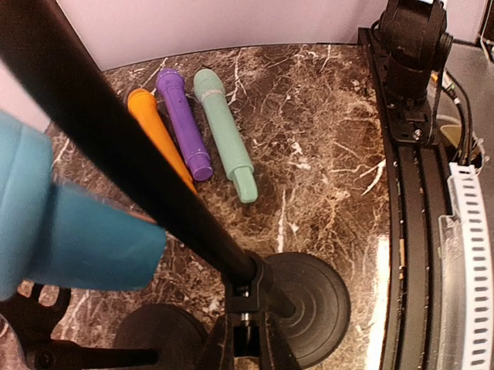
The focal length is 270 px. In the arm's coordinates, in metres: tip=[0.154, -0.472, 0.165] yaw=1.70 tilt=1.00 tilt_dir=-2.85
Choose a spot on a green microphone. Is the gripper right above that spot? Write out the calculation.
Green microphone: pixel (208, 85)
Spot straight below the gripper: (246, 326)
Gap right in the image ≈ -0.076 m
Gap up in the image ≈ 0.312 m
Image right, in the arm's axes = (cos(yaw), sin(yaw)) = (cos(1.70), sin(1.70)) = (-0.129, 0.992)
Image up, in the arm's axes = (-sin(yaw), cos(yaw)) = (-0.992, -0.129)
Move = gap right × image right + gap up × image up = -0.076 × (-0.129, 0.992) + 0.312 × (-0.992, -0.129) = (-0.300, -0.116) m
Target = tip + move = (0.154, -0.472) + (-0.300, -0.116) = (-0.146, -0.588) m
Length of the move = √((-0.300)² + (-0.116)²) = 0.322 m
Lined up (within 0.02 m)? 0.322 ≥ 0.02, so no
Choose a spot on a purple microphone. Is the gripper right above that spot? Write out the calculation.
Purple microphone: pixel (170, 84)
Spot straight below the gripper: (246, 326)
Gap right in the image ≈ -0.142 m
Gap up in the image ≈ 0.341 m
Image right, in the arm's axes = (cos(yaw), sin(yaw)) = (cos(1.70), sin(1.70)) = (-0.129, 0.992)
Image up, in the arm's axes = (-sin(yaw), cos(yaw)) = (-0.992, -0.129)
Move = gap right × image right + gap up × image up = -0.142 × (-0.129, 0.992) + 0.341 × (-0.992, -0.129) = (-0.320, -0.185) m
Target = tip + move = (0.154, -0.472) + (-0.320, -0.185) = (-0.166, -0.657) m
Length of the move = √((-0.320)² + (-0.185)²) = 0.370 m
Lined up (within 0.02 m)? 0.370 ≥ 0.02, so no
